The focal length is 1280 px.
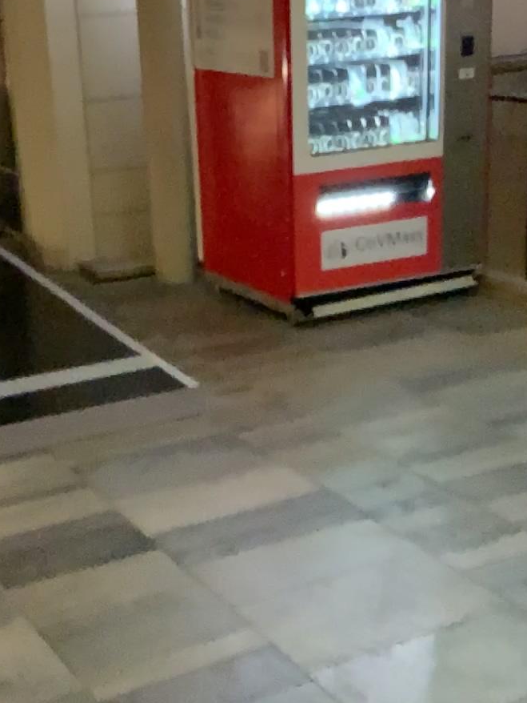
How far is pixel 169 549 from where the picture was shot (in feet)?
11.5

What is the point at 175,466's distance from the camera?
409cm

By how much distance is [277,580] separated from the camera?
3.32m

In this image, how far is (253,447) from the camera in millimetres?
4213

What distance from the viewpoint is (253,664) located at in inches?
115

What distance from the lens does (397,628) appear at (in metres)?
3.05
